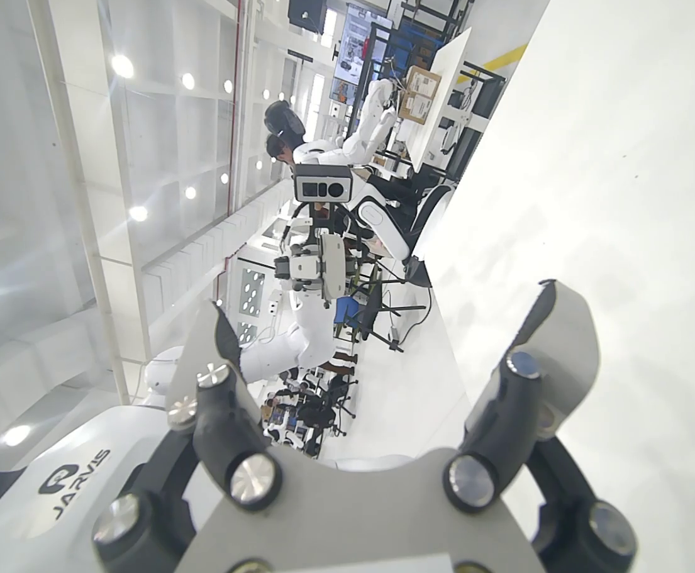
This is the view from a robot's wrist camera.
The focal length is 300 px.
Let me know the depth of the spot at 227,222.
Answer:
536.4 cm
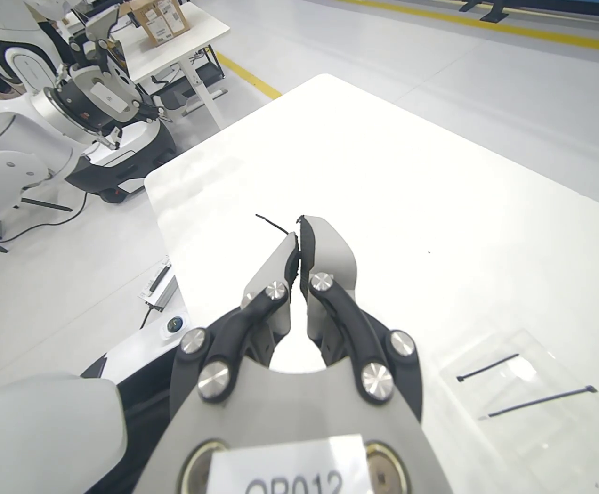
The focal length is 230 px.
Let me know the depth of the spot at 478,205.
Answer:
32.3 cm
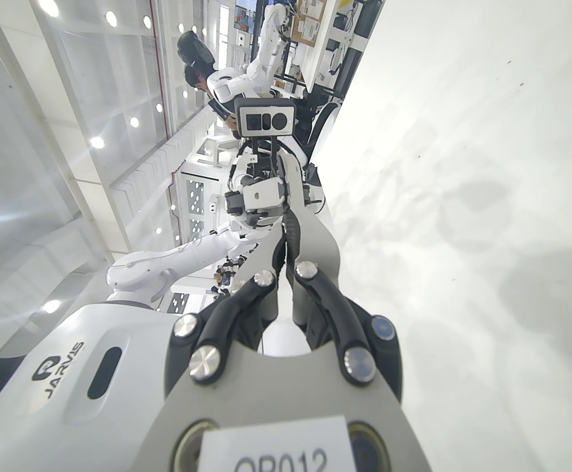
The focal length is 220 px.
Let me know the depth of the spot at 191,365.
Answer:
5.5 cm
